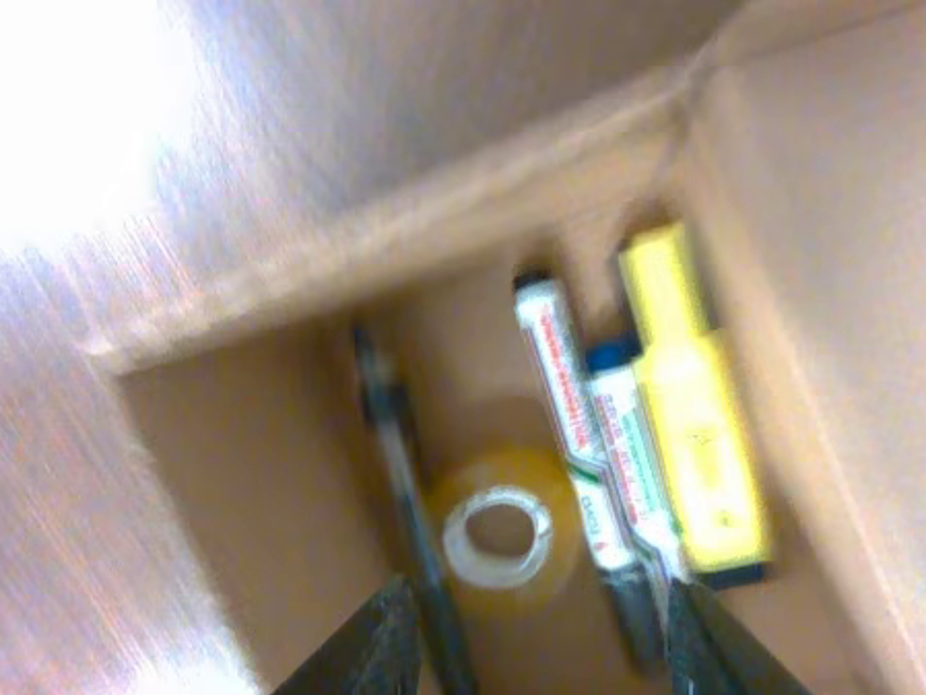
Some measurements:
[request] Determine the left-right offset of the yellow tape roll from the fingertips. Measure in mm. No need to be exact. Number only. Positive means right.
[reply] -12
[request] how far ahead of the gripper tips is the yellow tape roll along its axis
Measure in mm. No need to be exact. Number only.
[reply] 118
